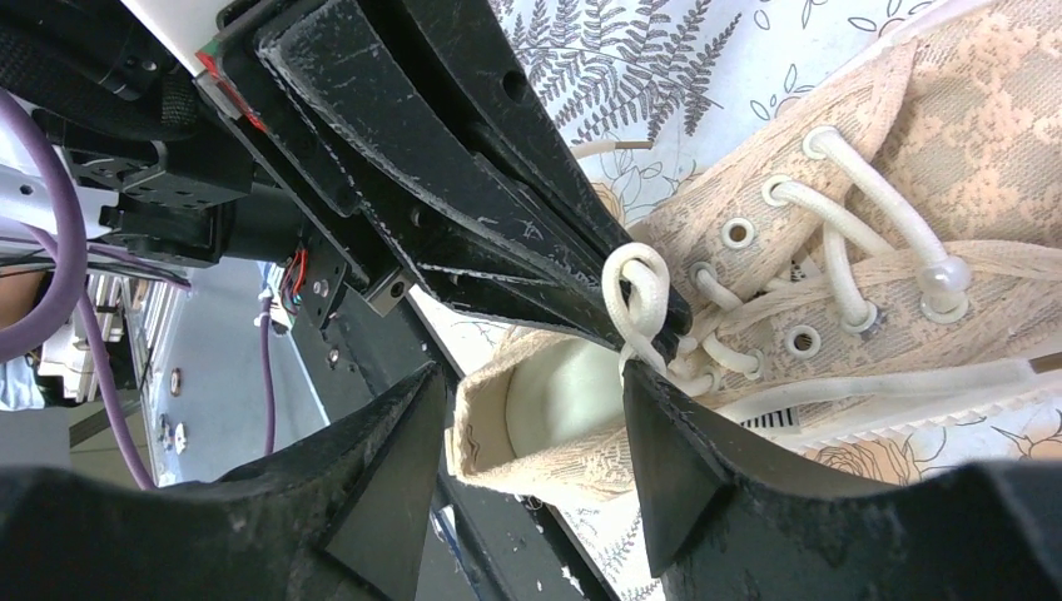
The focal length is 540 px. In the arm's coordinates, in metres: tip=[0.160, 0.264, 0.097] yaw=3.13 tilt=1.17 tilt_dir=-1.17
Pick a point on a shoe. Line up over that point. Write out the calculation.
Shoe: pixel (904, 165)
Where the gripper would land: (697, 373)
Offset right in the image ≈ 0.080 m
Offset up in the image ≈ 0.056 m
Image right, in the arm's axes = (cos(yaw), sin(yaw)) = (cos(3.13), sin(3.13)) = (-1.000, 0.012)
Image up, in the arm's axes = (-sin(yaw), cos(yaw)) = (-0.012, -1.000)
Move = offset right × image right + offset up × image up = 0.080 × (-1.000, 0.012) + 0.056 × (-0.012, -1.000) = (-0.081, -0.055) m
Target = tip + move = (0.160, 0.264) + (-0.081, -0.055) = (0.079, 0.209) m
Distance to move = √((-0.081)² + (-0.055)²) = 0.098 m
Lined up to begin with (within 0.02 m)? 0.098 ≥ 0.02, so no
